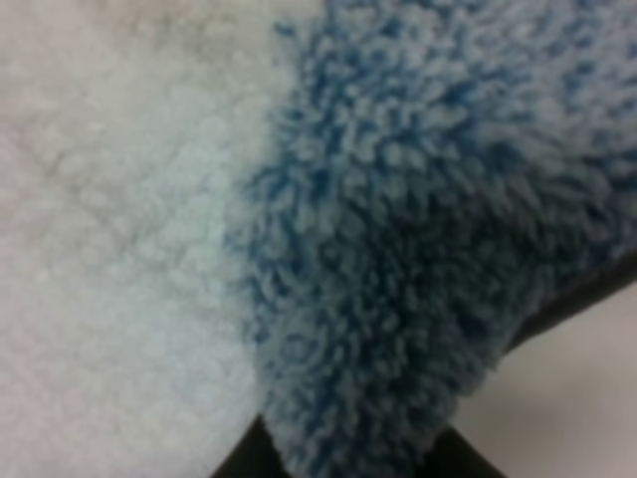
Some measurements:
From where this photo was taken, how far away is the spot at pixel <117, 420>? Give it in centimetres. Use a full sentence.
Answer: The estimated depth of the spot at pixel <117, 420> from the camera is 11.4 cm.
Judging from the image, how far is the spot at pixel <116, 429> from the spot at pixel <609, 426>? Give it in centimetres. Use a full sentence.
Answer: Between the spot at pixel <116, 429> and the spot at pixel <609, 426>, the distance is 8.6 cm.
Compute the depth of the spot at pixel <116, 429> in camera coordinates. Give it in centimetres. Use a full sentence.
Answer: Looking through the camera, the spot at pixel <116, 429> is about 11.4 cm away.
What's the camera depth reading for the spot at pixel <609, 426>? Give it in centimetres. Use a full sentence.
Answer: The spot at pixel <609, 426> lies at roughly 9.8 cm from the camera.
